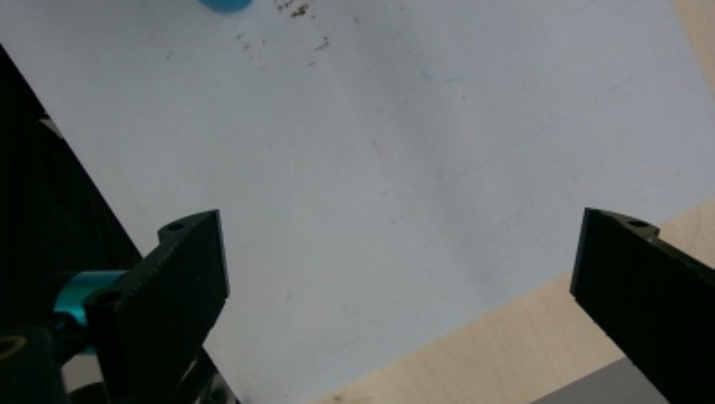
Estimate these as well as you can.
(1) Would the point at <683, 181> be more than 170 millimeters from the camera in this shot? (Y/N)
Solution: Y.
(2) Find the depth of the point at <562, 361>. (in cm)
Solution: 36.5 centimeters.
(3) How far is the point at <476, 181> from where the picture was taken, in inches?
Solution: 13.4 inches.
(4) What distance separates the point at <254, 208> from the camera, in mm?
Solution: 351 millimeters.
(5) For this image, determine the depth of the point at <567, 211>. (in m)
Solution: 0.344 meters.
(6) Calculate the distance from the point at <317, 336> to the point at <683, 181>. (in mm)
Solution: 356 millimeters.
